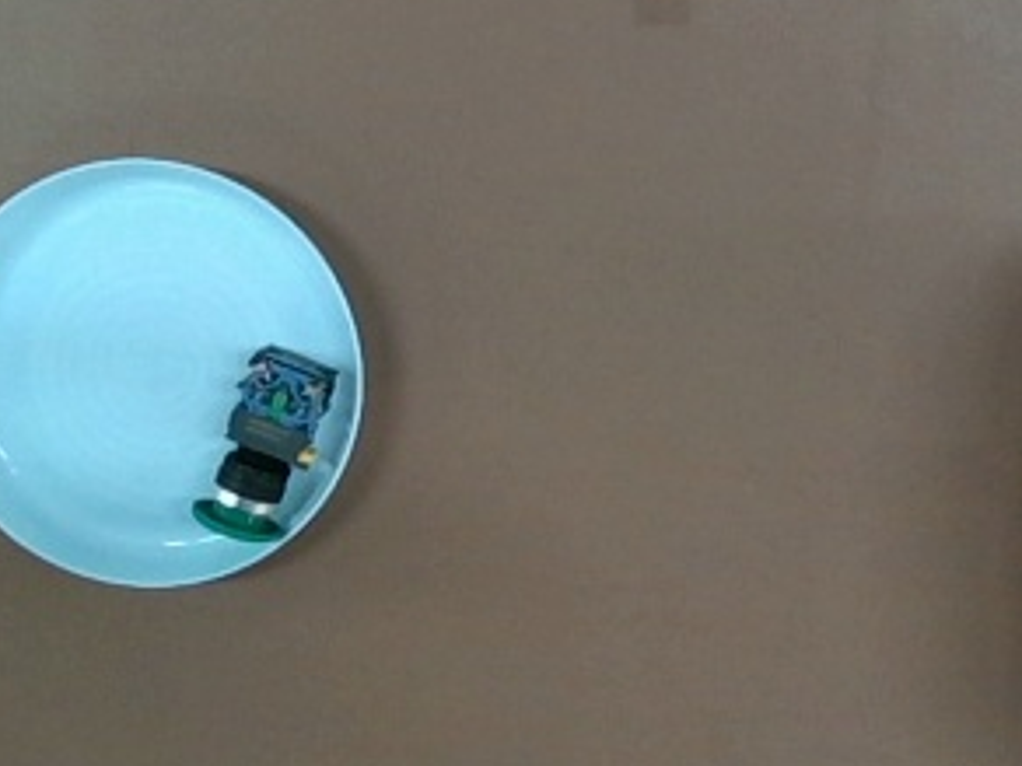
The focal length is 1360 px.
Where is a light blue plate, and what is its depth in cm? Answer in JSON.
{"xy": [106, 309], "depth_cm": 58.3}
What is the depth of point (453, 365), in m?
0.59
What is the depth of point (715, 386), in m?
0.60
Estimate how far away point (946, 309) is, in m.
0.59
